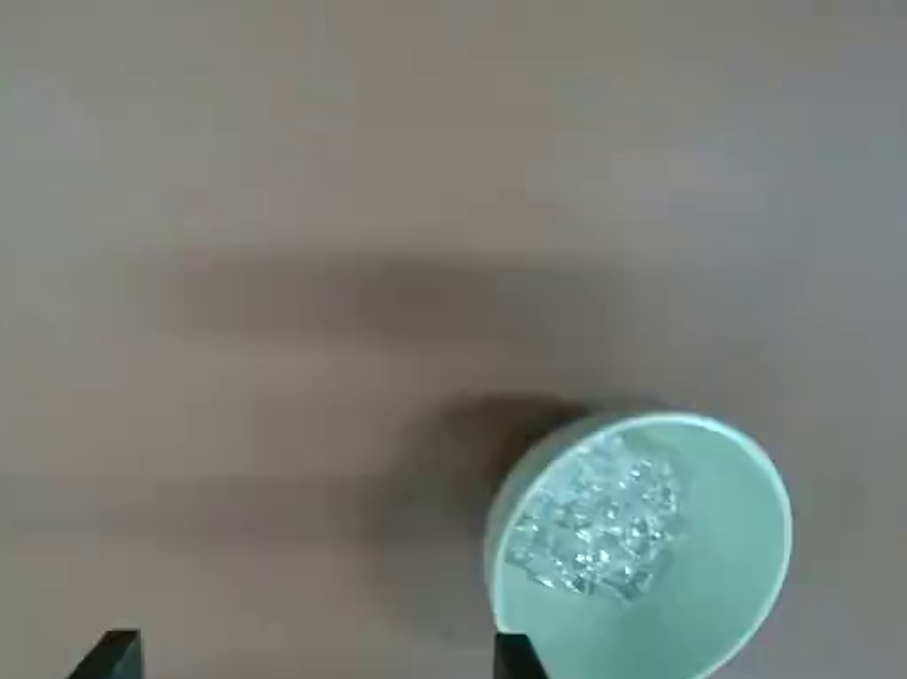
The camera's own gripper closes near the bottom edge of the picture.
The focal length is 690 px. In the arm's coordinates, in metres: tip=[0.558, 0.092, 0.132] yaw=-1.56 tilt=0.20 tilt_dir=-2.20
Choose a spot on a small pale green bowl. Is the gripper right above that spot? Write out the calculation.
Small pale green bowl: at (610, 653)
Where the gripper would land: (290, 471)
Gap right in the picture ≈ 0.131 m
Gap up in the picture ≈ -0.079 m
Picture right, in the arm's axes = (cos(yaw), sin(yaw)) = (cos(-1.56), sin(-1.56)) = (0.011, -1.000)
Picture up, in the arm's axes = (-sin(yaw), cos(yaw)) = (1.000, 0.011)
Move = gap right × picture right + gap up × picture up = 0.131 × (0.011, -1.000) + (-0.079) × (1.000, 0.011) = (-0.078, -0.132) m
New position = tip + move = (0.558, 0.092) + (-0.078, -0.132) = (0.480, -0.040) m
Length of the move = √((-0.078)² + (-0.132)²) = 0.153 m
Lined up (within 0.02 m)? 0.153 ≥ 0.02, so no
